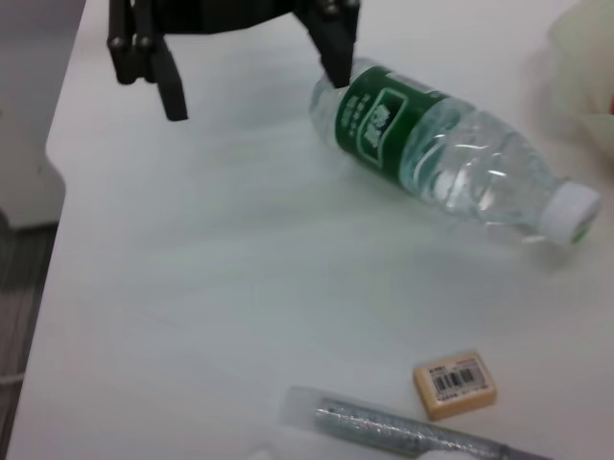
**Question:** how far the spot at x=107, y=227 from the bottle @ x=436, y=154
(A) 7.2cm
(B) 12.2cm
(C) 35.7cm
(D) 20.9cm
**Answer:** (D) 20.9cm

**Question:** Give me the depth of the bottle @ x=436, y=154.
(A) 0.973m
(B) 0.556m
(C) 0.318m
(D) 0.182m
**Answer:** (C) 0.318m

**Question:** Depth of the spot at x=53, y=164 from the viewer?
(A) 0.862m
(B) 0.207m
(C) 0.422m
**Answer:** (C) 0.422m

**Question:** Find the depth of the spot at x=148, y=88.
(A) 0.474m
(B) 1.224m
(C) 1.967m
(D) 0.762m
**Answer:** (A) 0.474m

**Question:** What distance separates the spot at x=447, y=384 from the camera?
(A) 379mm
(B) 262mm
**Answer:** (B) 262mm

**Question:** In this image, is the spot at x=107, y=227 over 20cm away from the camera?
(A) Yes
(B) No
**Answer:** (A) Yes

